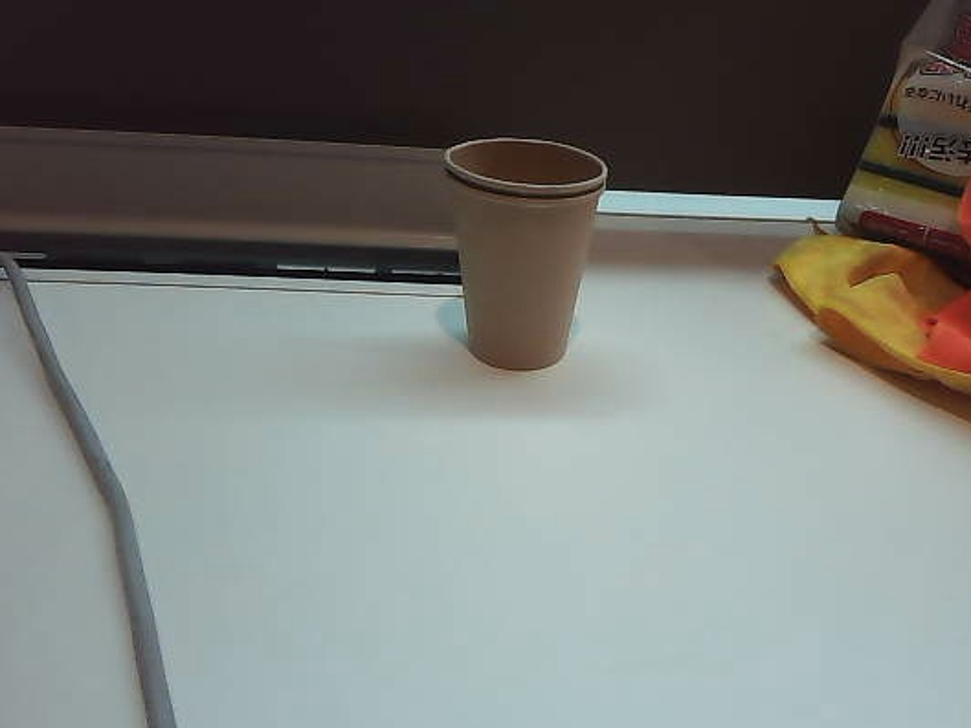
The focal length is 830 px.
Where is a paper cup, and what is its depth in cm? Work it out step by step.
Pixel: (522, 255)
Endpoints: (525, 140), (525, 371)
Size in pixels = 371 - 140 = 231 px
Real size ≈ 11.5 cm
Depth = focal length × real size / size in pixels = 830 × 11.5 / 231 = 41.3 cm
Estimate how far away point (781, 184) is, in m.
0.624
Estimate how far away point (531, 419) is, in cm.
39.3
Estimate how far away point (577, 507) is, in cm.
34.2
